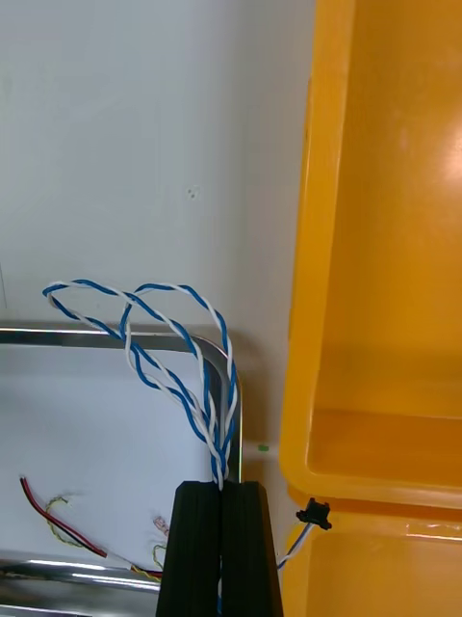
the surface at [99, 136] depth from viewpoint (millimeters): 241
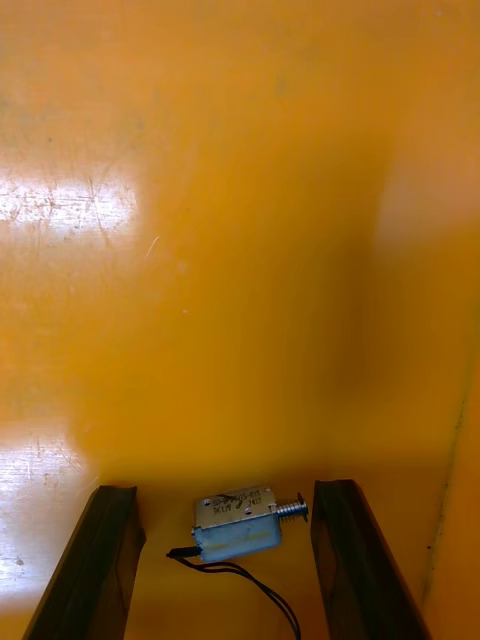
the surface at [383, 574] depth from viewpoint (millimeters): 71
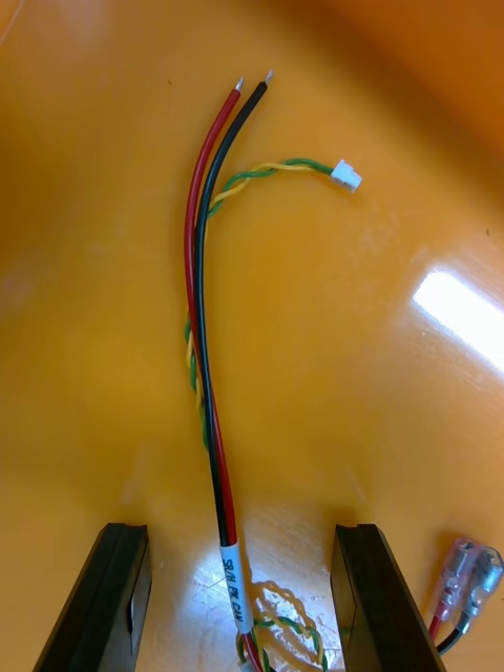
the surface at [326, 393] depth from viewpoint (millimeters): 96
